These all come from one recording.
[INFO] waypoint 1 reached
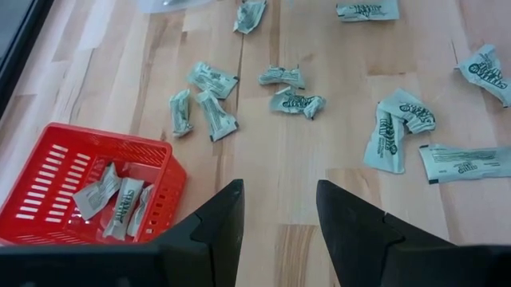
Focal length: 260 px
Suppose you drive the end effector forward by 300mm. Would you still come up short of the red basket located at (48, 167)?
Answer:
No
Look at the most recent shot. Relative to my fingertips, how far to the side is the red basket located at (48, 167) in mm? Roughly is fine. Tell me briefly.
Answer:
For the red basket located at (48, 167): 220mm to the left.
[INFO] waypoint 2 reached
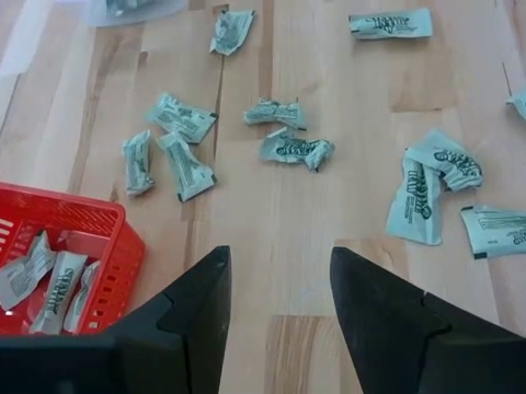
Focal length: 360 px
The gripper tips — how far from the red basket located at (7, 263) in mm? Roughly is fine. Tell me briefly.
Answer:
I estimate 267mm.
